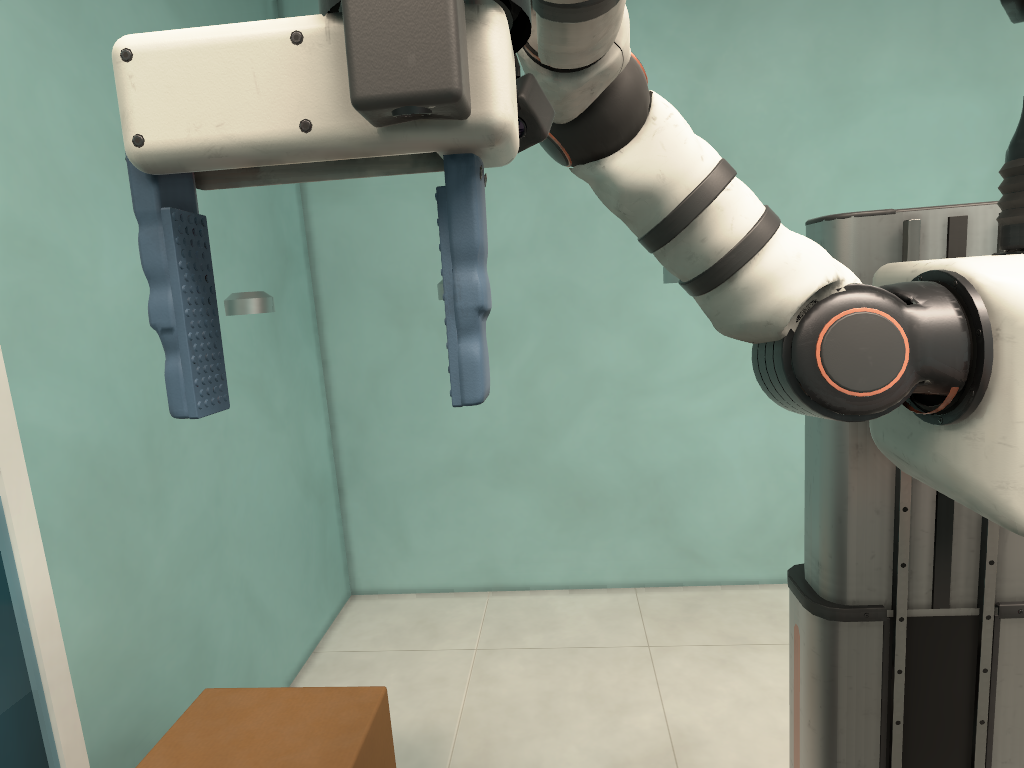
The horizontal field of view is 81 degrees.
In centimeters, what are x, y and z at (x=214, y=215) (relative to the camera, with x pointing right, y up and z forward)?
(-85.1, 48.2, 170.3)

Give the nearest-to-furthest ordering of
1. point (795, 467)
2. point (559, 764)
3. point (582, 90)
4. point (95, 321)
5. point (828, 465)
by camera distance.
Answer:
point (582, 90) → point (828, 465) → point (95, 321) → point (559, 764) → point (795, 467)

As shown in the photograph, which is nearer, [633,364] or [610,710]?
[610,710]

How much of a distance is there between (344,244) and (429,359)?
21.65 inches

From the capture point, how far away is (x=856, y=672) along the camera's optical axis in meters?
0.636

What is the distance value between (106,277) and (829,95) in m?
2.271

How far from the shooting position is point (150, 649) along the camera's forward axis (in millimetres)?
1350

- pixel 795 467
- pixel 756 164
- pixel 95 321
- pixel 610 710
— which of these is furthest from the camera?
pixel 795 467

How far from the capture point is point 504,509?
2.427 meters

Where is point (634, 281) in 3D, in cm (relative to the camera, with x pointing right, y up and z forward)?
(46.0, 38.5, 223.4)

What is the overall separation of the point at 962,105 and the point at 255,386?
2551mm

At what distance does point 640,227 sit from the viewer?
44.6 centimetres

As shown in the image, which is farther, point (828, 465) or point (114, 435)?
point (114, 435)

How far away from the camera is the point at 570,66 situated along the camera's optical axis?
35.5 centimetres

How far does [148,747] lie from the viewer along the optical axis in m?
1.327

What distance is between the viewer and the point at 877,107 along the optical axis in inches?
81.42

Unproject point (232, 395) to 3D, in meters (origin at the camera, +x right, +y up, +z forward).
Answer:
(-0.817, -0.034, 1.740)

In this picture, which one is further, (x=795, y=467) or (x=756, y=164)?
(x=795, y=467)

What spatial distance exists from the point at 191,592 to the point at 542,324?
1431 millimetres

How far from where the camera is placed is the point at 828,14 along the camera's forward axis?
203.3 centimetres

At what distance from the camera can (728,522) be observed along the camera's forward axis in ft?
7.737

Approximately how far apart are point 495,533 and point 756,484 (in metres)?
1.054

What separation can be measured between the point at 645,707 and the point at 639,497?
2.637 ft
